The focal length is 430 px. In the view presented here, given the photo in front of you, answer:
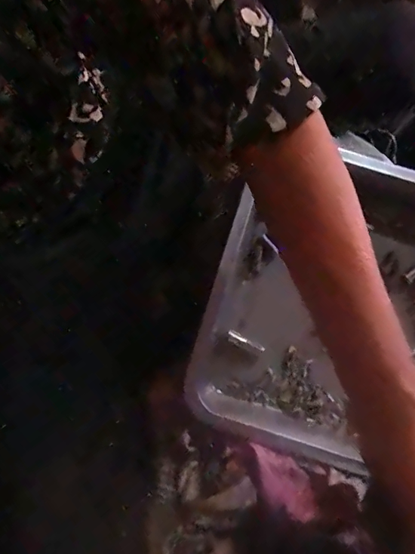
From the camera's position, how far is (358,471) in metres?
0.371

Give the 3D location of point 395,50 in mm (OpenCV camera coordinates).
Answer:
(266, -322, 605)

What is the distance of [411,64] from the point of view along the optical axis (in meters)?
0.597

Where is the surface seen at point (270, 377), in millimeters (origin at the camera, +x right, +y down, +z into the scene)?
(62, 100, 421)

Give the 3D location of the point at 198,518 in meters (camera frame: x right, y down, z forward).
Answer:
(-0.008, 0.202, 0.356)

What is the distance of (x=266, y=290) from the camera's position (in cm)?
43.8

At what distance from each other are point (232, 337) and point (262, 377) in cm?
5.0

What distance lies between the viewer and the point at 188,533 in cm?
35.3

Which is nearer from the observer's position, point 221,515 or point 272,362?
point 221,515

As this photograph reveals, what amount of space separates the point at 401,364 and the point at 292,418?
165mm

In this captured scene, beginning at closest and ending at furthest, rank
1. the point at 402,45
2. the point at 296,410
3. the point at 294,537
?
the point at 294,537 → the point at 296,410 → the point at 402,45

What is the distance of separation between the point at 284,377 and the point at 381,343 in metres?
0.164

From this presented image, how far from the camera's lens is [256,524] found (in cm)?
36.1

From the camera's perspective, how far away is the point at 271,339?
430mm

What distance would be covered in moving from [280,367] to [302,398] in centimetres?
3.6

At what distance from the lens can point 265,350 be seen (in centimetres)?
42.6

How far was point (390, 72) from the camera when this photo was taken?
0.628 m

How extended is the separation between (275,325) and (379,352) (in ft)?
0.547

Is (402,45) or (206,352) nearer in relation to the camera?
(206,352)

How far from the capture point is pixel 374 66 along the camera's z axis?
0.640 m

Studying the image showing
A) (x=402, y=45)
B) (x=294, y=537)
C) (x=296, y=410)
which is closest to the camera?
(x=294, y=537)

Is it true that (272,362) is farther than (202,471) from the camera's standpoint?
Yes

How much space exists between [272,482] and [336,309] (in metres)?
0.170
